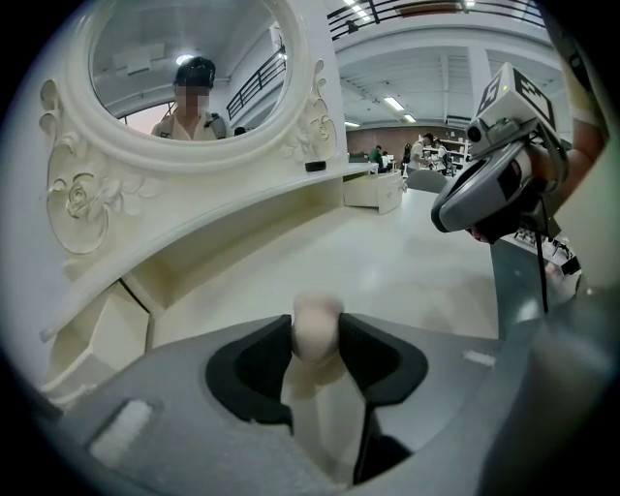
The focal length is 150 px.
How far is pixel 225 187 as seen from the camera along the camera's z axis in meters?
0.231

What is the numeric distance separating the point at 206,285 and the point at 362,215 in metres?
0.300

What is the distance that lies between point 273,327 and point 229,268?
0.517ft

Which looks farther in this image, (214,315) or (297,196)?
(297,196)

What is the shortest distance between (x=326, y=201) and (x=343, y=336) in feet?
1.078

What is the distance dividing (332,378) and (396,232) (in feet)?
0.709

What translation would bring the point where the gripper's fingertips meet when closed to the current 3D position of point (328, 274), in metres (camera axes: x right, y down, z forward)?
(0.011, -0.019, 0.055)

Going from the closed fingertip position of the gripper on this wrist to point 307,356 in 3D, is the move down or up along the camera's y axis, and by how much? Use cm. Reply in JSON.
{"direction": "down", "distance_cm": 2.2}

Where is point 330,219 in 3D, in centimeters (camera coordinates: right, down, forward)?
(3.8, -5.2, 29.5)

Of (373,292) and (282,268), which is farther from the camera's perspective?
(282,268)

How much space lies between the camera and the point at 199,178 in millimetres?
194

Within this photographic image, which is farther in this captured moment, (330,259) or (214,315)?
(330,259)

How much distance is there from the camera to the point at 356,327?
0.075 m

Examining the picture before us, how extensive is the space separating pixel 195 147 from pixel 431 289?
1.218ft

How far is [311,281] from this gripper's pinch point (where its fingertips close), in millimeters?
52

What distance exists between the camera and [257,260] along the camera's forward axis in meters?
0.208

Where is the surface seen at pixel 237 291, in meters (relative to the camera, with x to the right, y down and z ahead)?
(-0.089, 0.055, 0.159)

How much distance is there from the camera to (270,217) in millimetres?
310

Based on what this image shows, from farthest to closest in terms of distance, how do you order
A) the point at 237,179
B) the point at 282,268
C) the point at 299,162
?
the point at 299,162 > the point at 237,179 > the point at 282,268

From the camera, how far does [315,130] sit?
0.320m

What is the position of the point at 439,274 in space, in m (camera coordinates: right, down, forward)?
(0.142, 0.033, 0.132)

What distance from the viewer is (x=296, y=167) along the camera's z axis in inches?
13.22

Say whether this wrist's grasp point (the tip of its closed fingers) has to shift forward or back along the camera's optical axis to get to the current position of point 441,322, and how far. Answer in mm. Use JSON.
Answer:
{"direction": "back", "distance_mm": 19}

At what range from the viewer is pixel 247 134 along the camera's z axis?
8.79 inches

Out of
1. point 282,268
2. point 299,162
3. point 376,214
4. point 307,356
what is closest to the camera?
point 307,356

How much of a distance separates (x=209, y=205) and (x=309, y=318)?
0.802 feet

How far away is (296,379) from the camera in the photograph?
7.9 cm
